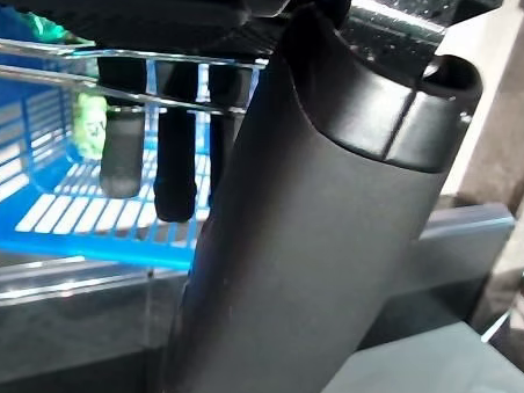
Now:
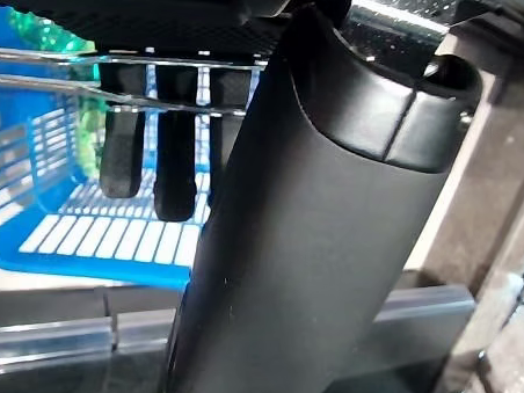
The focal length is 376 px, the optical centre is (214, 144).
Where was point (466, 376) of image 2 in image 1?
[510, 295]
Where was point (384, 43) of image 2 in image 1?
on the gripper
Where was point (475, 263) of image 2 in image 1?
[514, 180]
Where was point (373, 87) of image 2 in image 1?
on the gripper
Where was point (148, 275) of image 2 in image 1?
hidden
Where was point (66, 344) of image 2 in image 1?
[107, 272]
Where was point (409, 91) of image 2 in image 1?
on the gripper
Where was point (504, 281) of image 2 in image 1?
out of view
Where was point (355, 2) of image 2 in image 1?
on the gripper
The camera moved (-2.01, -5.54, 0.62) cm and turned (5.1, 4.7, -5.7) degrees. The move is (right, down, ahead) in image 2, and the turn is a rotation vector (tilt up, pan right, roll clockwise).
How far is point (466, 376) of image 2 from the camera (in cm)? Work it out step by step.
Same point in image 1: (510, 295)
Lens distortion: small
With the camera's turn undone = (510, 295) rotated by (-5.1, -4.7, 5.7) degrees = (457, 352)
Shift in y = 352 − 376 = -24 px
Pixels from centre = 352 − 144 = 208 px
Depth = (focal length × move down − pixels from centre × move ahead) ÷ shift = (376 × (-5.54) − 208 × 0.62) ÷ (-24) = (-2083.04 − 128.96) ÷ (-24) = -2212 ÷ (-24) = 92.2 cm
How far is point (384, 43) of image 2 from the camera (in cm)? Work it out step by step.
Same point in image 1: it moves with the camera, so can't triangulate
Depth ≈ 6.6 cm
